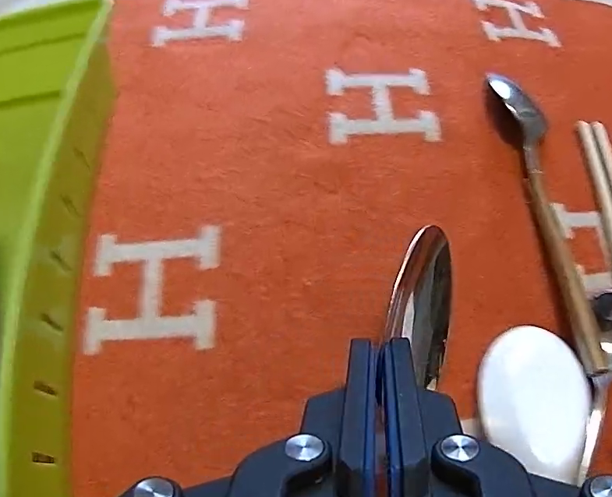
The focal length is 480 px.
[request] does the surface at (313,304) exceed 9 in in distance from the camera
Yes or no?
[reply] No.
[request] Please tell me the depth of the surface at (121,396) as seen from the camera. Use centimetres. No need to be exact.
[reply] Roughly 14 cm from the viewpoint.
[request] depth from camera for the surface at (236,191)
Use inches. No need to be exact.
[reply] About 7 in.
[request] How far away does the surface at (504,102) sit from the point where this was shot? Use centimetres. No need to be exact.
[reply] Approximately 19 cm.
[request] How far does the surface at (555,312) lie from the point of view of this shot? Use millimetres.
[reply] Close to 154 mm.
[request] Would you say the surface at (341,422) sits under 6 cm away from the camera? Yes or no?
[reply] No.
